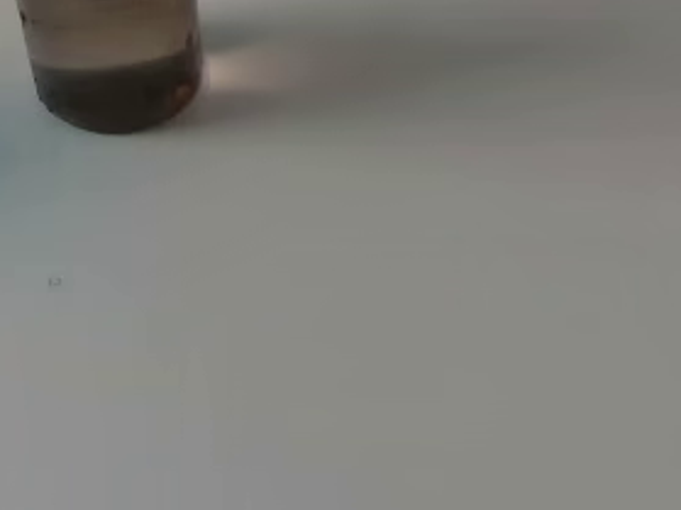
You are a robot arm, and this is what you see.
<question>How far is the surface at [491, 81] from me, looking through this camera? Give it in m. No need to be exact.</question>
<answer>It's 0.54m away.</answer>
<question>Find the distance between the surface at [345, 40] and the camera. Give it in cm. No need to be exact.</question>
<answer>The camera is 56cm from the surface at [345, 40].</answer>
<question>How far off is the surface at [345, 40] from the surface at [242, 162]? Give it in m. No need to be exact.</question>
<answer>It's about 0.08m.</answer>
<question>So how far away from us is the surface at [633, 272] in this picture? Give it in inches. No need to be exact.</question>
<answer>It's 19in away.</answer>
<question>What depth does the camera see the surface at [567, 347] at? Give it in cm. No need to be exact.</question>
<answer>Around 46cm.</answer>
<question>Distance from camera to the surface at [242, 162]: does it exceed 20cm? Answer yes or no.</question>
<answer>yes</answer>
